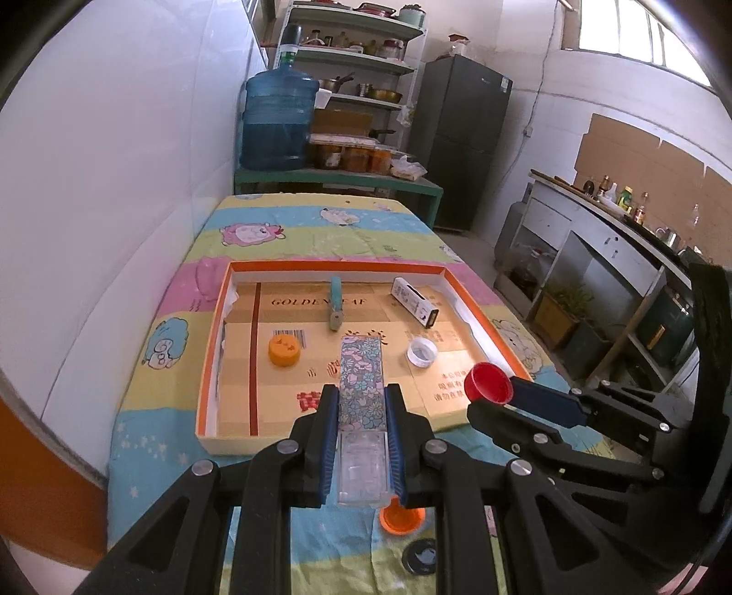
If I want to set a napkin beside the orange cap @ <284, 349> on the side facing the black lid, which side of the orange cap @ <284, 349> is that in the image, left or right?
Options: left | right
right

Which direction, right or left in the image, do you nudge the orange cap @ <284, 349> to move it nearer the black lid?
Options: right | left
right

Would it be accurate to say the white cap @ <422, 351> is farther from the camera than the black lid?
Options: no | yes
yes

